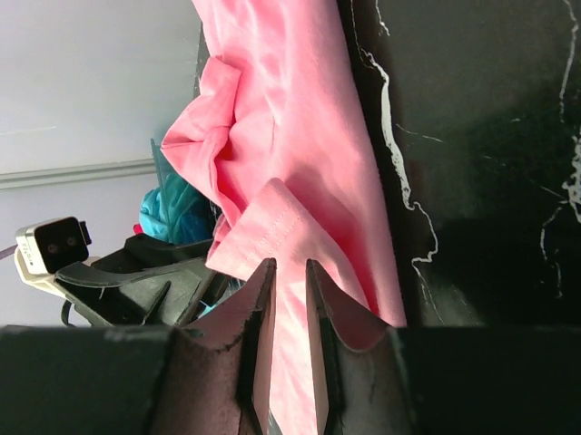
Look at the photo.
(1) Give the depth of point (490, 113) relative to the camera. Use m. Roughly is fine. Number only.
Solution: 0.09
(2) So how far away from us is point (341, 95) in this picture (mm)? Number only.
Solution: 142
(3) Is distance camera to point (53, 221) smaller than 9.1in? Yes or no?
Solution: No
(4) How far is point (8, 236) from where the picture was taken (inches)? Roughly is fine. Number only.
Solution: 30
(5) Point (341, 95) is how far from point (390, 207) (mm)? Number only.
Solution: 49
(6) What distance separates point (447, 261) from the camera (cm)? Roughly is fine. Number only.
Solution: 12
